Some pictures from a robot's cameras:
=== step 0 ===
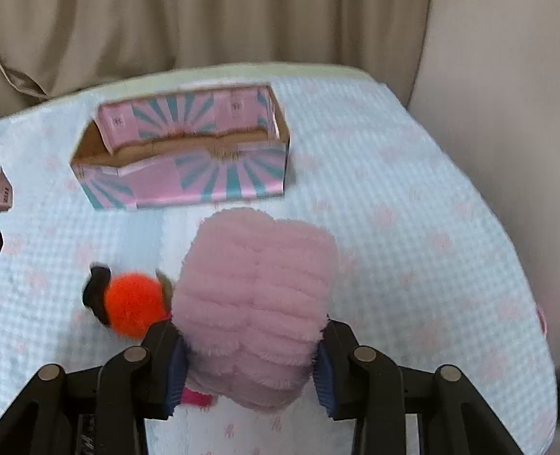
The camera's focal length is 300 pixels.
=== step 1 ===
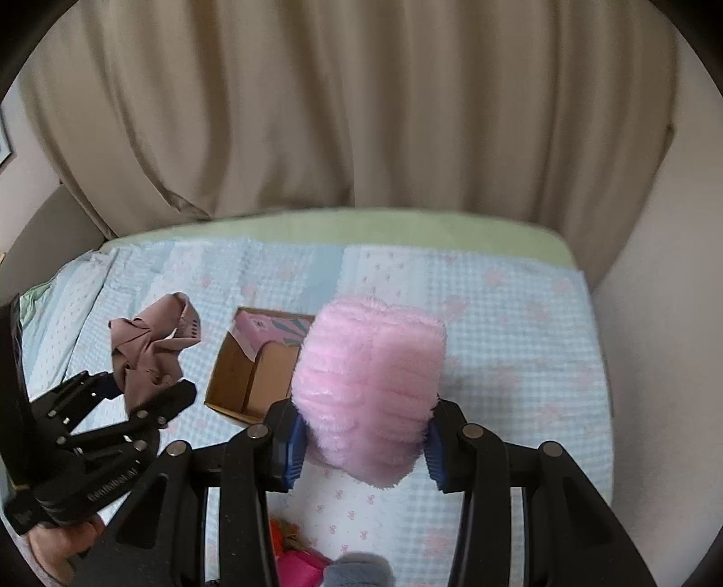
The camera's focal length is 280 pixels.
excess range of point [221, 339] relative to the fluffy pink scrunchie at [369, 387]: 0.427 meters
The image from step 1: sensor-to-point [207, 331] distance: 0.537 meters
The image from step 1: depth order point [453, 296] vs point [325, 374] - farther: Point [453, 296]
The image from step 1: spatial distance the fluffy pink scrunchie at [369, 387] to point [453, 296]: 0.454 meters
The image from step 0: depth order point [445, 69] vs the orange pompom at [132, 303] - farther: Point [445, 69]
